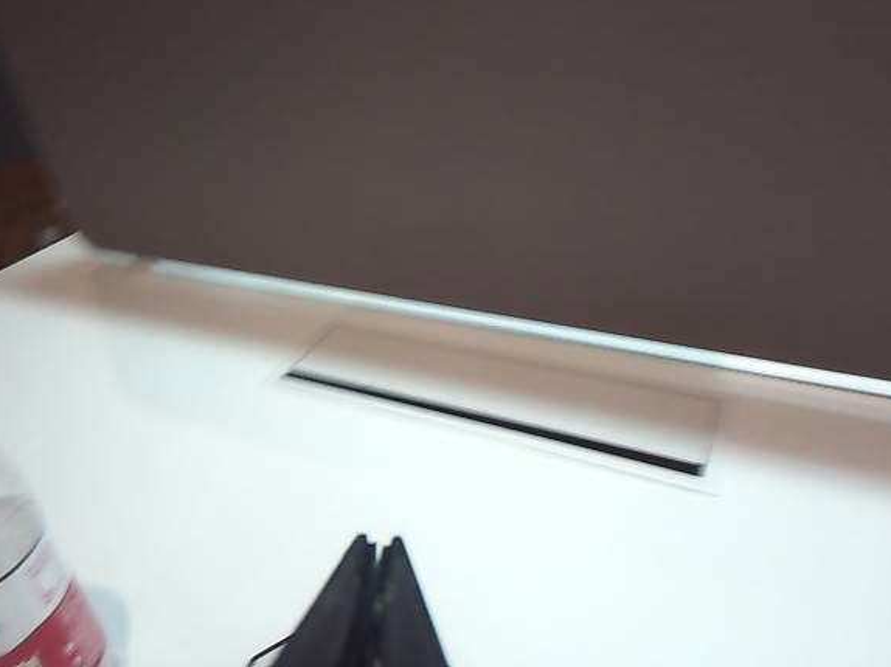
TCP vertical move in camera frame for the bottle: down
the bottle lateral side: left
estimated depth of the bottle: 315 mm
